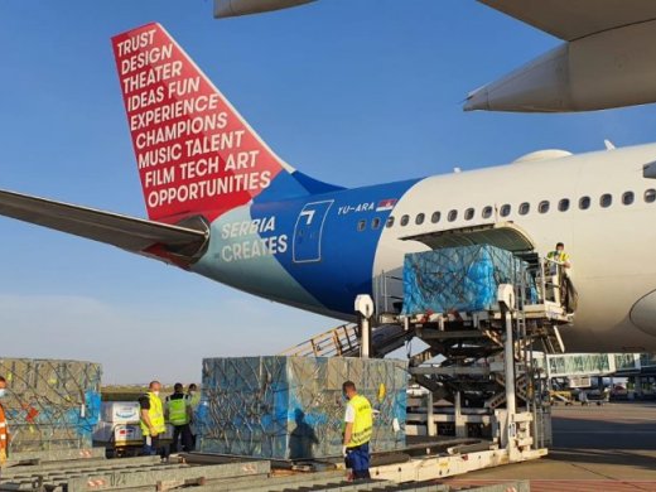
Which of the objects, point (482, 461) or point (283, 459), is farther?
point (482, 461)

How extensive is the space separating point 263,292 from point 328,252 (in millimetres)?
2635

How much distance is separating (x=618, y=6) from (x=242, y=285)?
1521 centimetres

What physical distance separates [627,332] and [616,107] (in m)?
9.55

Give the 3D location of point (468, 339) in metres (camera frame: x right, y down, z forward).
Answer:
(3.02, 2.02, 16.37)

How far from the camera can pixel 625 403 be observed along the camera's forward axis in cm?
5568

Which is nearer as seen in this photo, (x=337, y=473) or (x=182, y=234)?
(x=337, y=473)

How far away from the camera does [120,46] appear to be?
23304mm

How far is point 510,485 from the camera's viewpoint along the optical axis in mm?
7150

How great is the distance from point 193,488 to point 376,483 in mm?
1746

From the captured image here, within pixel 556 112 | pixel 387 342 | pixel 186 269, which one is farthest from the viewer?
pixel 186 269

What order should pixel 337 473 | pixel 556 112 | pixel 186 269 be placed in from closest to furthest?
pixel 556 112 < pixel 337 473 < pixel 186 269

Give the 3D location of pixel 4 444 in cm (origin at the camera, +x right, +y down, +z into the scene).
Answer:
(-358, 220, 850)

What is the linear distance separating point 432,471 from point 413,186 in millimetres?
8149

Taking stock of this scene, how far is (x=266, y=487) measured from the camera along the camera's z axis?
7319 millimetres

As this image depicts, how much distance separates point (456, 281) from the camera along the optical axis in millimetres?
14677

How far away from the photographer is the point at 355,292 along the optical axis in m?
17.5

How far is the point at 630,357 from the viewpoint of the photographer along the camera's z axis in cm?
7220

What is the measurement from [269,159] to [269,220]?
2205 mm

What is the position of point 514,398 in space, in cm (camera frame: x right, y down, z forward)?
(338, 276, 1384)

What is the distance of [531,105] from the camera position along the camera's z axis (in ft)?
21.9

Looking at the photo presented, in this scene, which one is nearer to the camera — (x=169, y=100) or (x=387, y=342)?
(x=387, y=342)

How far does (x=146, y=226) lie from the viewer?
710 inches
